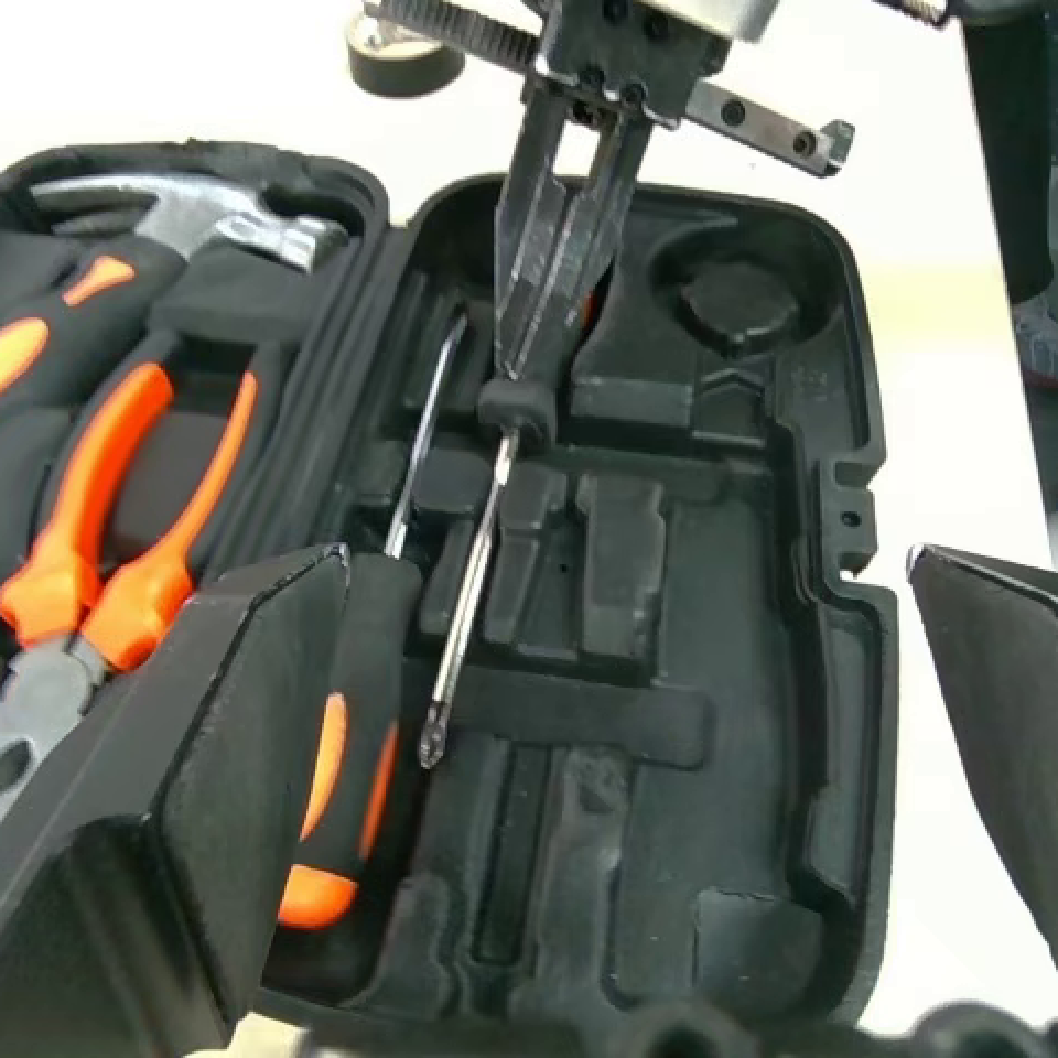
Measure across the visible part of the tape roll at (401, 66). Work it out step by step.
True size: about 4.2 cm
Endpoints: (349, 46), (445, 83)
Size in pixels = sqrt((445 - 349)^2 + (83 - 46)^2) = 103 px
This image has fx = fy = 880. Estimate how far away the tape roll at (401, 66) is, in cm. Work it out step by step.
Distance = focal length * true size / size in pixels = 880 * 4.2 / 103 = 35.9 cm
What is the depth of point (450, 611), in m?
0.210
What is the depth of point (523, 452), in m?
0.246
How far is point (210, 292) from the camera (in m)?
0.262
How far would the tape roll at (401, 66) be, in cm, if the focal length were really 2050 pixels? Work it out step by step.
Distance = focal length * true size / size in pixels = 2050 * 4.2 / 103 = 83.6 cm
